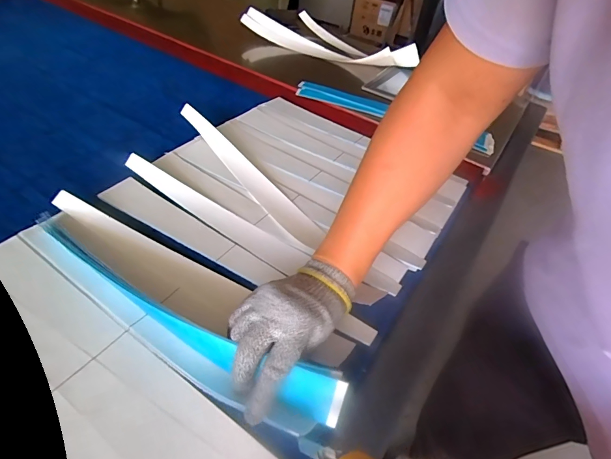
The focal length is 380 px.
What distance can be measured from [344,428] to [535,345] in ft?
0.89

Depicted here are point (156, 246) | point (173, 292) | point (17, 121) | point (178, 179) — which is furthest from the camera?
point (17, 121)

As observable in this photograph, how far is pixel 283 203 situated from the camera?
538 mm

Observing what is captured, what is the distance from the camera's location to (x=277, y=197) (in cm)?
54.7

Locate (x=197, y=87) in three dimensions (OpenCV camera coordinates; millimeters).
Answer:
(-221, -288, 765)

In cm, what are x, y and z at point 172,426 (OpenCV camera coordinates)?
(-11.7, 17.2, 33.0)

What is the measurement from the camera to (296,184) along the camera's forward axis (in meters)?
0.57

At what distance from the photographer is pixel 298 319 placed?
1.042 feet

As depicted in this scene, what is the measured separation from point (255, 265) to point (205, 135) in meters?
0.28

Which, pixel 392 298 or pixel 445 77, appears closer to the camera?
pixel 445 77

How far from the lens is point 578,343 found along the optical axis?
0.29 m

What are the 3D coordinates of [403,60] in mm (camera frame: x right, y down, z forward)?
(234, -404, 899)

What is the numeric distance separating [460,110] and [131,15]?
229.0cm

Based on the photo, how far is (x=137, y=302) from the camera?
39.2 centimetres

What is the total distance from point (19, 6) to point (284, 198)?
1.13 metres

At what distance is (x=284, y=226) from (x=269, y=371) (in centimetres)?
23.5

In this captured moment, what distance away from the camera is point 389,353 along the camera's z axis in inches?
15.76

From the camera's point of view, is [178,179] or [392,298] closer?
[392,298]

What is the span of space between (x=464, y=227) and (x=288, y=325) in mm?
333

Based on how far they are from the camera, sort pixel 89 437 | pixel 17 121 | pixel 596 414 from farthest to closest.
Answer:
1. pixel 17 121
2. pixel 89 437
3. pixel 596 414

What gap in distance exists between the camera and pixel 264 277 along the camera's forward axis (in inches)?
17.46

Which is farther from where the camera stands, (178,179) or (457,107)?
(178,179)

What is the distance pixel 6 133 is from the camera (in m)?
0.61
